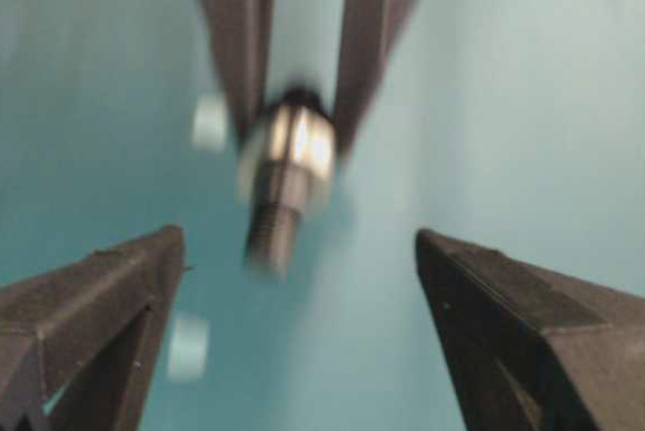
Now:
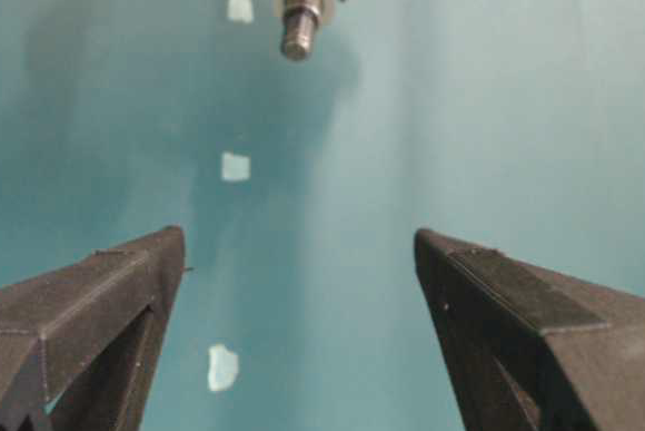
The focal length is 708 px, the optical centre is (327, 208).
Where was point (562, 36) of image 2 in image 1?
[621, 143]
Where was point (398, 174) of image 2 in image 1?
[406, 337]
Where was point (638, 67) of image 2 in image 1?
out of view
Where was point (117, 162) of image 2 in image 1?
hidden
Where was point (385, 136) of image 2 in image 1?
[391, 280]
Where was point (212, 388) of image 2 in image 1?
out of view
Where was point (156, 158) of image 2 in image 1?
hidden
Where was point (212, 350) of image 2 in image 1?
out of view
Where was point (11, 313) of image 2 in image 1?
on the gripper
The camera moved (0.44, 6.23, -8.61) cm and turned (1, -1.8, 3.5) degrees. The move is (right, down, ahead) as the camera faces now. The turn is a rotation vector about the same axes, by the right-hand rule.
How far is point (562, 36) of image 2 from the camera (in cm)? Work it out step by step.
Same point in image 1: (621, 143)
Lens distortion: small
With the camera's turn undone = (621, 143) rotated by (-1, 1.8, -3.5) degrees = (643, 136)
Disparity in y = 136 - 36 = 100 px
Pixels from centre = 136 - 208 = -72 px
Depth = (focal length * move down - pixels from centre * move ahead) / disparity = (708 * 6.23 - (-72) * (-8.61)) / 100 = (4410.84 - 619.92) / 100 = 3790.92 / 100 = 37.9 cm
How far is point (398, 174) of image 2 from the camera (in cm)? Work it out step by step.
Same point in image 1: (406, 337)
Lens distortion: small
With the camera's turn undone = (406, 337) rotated by (-1, 1.8, -3.5) degrees = (437, 345)
Disparity in y = 345 - 174 = 171 px
Pixels from centre = 345 - 208 = 137 px
Depth = (focal length * move down - pixels from centre * move ahead) / disparity = (708 * 6.23 - 137 * (-8.61)) / 171 = (4410.84 - (-1179.57)) / 171 = 5590.41 / 171 = 32.7 cm
